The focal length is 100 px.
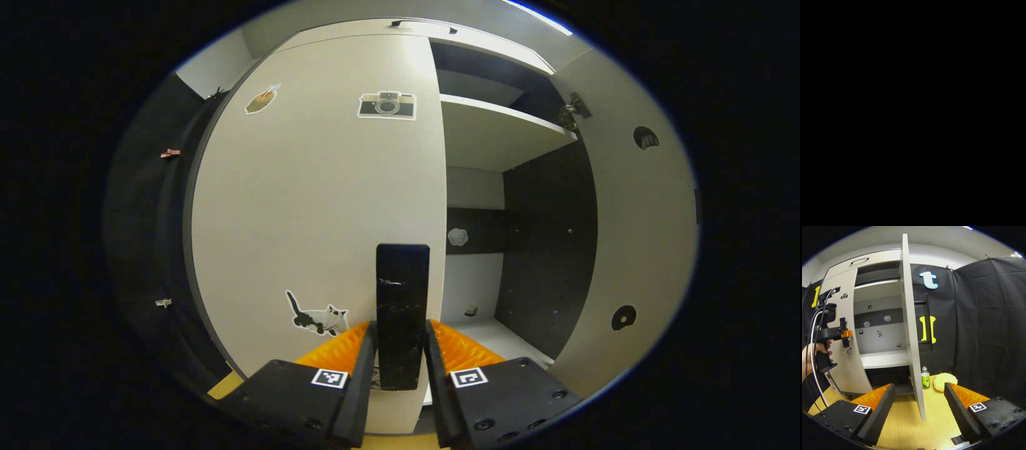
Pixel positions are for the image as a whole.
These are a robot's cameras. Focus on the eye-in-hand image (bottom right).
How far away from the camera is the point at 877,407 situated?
76mm

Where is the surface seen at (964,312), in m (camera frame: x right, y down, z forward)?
(0.474, -0.276, 0.828)

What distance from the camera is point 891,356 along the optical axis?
625 millimetres

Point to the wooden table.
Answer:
(905,428)

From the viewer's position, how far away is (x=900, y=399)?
58.6cm

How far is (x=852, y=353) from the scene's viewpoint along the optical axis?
422 mm

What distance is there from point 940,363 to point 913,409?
0.563m

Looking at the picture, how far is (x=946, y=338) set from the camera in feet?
2.896

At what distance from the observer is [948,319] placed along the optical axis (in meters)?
0.853

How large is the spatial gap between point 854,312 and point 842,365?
1.593ft

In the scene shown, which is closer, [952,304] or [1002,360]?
[1002,360]

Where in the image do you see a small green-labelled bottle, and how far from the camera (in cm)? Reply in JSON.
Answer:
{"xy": [925, 378], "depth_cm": 64.5}

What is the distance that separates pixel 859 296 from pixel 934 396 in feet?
3.014

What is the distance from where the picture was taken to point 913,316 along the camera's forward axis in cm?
18.3

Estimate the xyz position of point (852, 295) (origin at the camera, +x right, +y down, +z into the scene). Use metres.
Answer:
(-0.264, -0.205, 0.328)

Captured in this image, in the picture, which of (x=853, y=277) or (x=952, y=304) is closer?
(x=853, y=277)

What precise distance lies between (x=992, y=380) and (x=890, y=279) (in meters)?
1.298

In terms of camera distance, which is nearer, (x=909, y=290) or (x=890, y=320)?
(x=909, y=290)

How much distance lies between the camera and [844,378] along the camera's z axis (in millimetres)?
419
